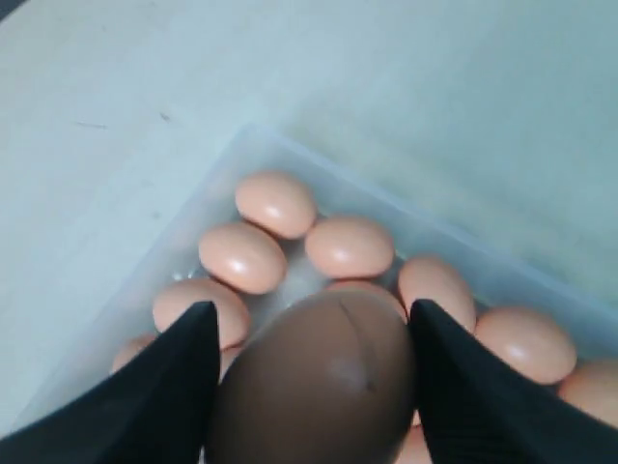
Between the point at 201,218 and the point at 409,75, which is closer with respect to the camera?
the point at 201,218

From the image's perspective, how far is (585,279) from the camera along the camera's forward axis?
1.094 feet

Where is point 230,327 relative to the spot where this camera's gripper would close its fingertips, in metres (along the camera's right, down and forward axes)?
(-0.045, 0.034, 0.148)

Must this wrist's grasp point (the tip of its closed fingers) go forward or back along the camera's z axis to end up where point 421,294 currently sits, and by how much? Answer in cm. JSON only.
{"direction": "forward", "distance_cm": 16.0}

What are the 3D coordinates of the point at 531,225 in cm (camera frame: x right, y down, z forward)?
(16.2, 1.1, 34.6)

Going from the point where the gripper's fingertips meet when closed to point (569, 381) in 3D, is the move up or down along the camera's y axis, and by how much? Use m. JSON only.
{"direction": "down", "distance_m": 0.064}

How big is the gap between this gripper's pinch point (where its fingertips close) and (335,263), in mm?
171

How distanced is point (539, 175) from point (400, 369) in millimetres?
308

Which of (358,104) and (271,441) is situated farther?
(358,104)

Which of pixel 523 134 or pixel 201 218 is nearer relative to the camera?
pixel 201 218

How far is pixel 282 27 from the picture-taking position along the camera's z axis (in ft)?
1.354

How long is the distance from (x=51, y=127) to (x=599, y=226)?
0.415 m

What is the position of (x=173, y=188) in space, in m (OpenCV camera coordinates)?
(-0.099, -0.016, 0.351)

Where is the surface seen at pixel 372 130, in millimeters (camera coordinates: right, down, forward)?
(51, -63, 373)

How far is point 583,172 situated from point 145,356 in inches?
14.42

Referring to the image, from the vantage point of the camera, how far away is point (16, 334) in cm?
30.8

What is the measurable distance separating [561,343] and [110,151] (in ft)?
1.077

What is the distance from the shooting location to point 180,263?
11.52 inches

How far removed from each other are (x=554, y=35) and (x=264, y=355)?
16.63 inches

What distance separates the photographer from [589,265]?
337 mm

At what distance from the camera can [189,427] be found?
91mm

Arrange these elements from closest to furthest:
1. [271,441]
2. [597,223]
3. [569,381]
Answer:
[271,441], [569,381], [597,223]

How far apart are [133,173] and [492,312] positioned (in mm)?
265

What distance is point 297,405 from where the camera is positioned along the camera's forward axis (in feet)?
0.294

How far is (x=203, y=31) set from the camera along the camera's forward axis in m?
0.410

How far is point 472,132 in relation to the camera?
0.373 meters

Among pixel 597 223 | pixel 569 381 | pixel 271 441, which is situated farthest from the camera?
pixel 597 223
